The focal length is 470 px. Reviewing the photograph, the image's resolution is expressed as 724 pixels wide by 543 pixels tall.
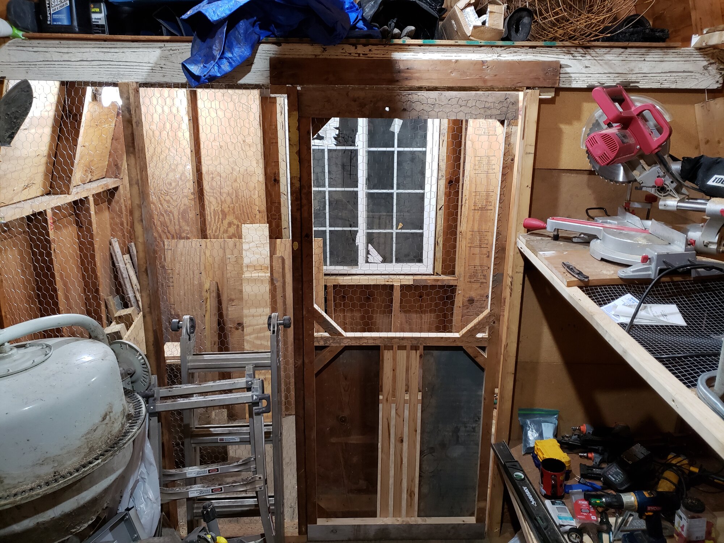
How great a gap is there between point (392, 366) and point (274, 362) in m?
0.58

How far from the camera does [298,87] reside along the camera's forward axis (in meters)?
1.70

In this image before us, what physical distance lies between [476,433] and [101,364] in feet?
5.22

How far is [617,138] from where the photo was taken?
4.34 ft

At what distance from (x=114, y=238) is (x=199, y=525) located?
65.8 inches

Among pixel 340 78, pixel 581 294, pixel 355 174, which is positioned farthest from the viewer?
pixel 355 174

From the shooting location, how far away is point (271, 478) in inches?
90.7

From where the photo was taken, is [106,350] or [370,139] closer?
[106,350]

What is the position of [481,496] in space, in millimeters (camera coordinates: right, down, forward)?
(546, 1028, 2172)

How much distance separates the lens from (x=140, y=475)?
1680 mm

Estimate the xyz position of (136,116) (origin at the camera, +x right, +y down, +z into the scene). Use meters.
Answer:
(-0.82, -0.56, 1.72)

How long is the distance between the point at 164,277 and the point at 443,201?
149 cm

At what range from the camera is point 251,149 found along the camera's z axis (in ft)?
8.48

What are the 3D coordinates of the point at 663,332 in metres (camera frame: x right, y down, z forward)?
(0.65, 0.13, 1.03)

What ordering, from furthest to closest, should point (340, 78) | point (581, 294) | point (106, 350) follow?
1. point (340, 78)
2. point (106, 350)
3. point (581, 294)

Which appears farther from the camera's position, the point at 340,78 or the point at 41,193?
the point at 41,193

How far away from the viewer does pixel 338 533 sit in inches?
87.6

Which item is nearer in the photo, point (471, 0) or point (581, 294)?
point (581, 294)

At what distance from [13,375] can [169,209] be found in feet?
5.05

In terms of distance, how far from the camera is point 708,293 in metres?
1.20

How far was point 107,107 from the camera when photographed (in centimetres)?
233

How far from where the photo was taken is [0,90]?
1.64m

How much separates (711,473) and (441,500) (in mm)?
1124
